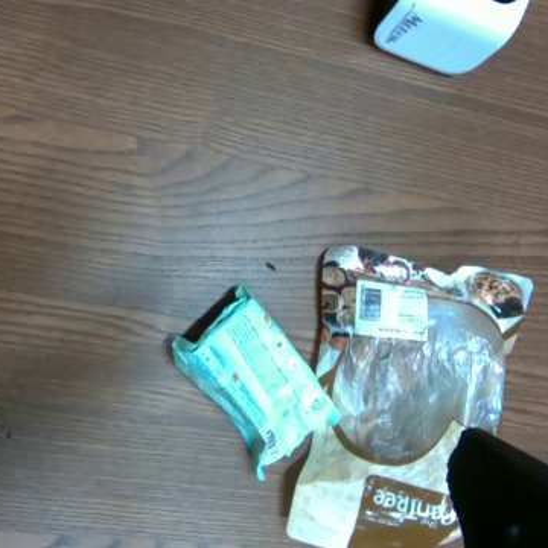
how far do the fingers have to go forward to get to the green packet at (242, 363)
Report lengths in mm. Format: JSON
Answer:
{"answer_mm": 206}
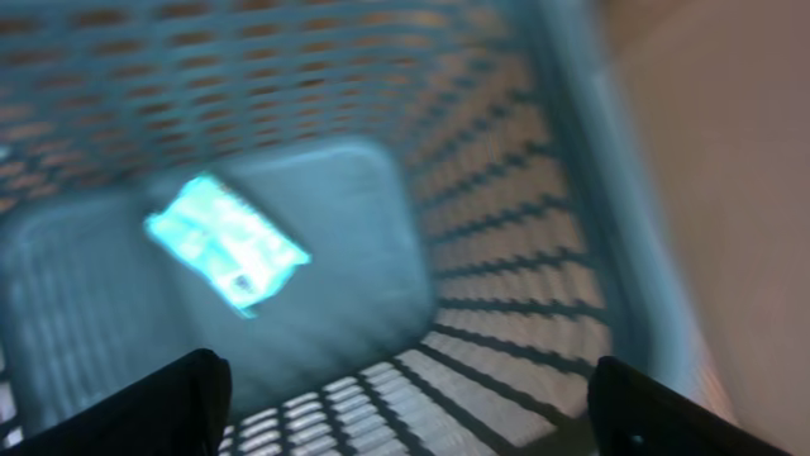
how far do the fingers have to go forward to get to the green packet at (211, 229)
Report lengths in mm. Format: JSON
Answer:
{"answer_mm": 243}
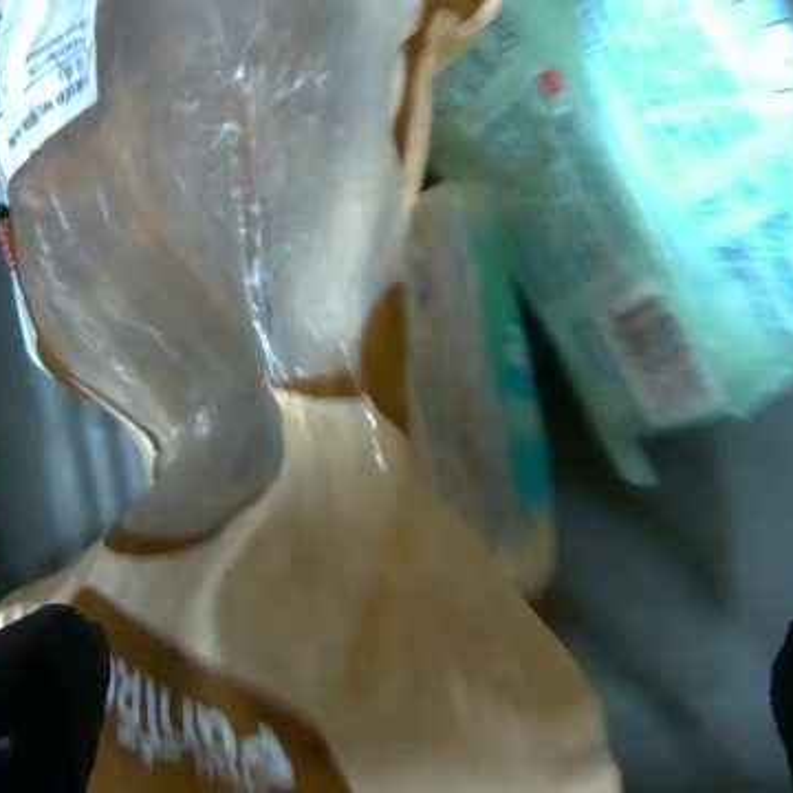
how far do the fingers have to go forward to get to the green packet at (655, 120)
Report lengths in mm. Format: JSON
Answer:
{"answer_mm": 78}
